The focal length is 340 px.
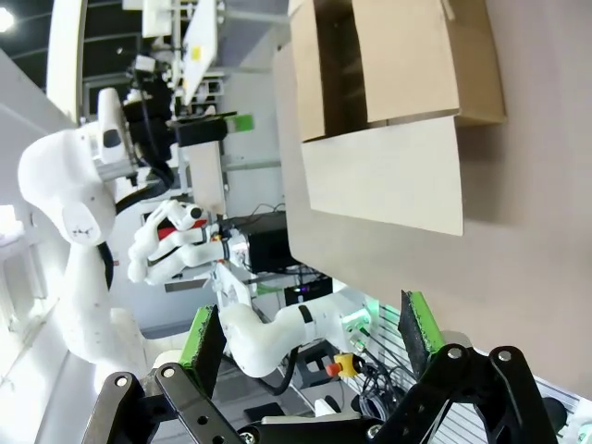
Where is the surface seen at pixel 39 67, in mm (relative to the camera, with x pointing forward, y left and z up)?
(4328, 4741, 2983)

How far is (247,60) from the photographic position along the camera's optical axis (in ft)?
11.817

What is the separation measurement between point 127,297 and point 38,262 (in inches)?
98.94

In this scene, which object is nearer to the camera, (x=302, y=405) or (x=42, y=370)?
(x=42, y=370)

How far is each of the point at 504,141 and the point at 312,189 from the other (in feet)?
1.111

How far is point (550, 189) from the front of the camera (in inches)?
11.49

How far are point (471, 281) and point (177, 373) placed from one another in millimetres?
430

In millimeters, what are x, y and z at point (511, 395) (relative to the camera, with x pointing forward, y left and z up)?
(74, -62, -47)

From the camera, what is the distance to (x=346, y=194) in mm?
491

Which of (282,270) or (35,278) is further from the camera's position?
(35,278)

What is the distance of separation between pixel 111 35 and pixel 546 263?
737.9 centimetres

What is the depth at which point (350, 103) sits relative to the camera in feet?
1.890

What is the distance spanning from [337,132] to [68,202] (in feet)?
1.414

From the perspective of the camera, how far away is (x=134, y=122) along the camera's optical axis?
1.265ft

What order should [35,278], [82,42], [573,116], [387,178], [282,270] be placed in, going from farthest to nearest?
[82,42] → [35,278] → [282,270] → [387,178] → [573,116]

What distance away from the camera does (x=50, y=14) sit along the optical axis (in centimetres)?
418.3

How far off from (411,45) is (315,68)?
0.218 meters

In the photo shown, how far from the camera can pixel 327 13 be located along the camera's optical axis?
0.523 metres

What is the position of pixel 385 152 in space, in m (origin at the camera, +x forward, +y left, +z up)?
(0.395, -0.108, 0.095)

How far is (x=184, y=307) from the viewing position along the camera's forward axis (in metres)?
5.544

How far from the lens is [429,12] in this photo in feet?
0.906

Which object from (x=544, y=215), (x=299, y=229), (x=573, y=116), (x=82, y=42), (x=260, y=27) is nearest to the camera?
(x=573, y=116)

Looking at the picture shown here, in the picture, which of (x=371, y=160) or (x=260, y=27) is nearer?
(x=371, y=160)
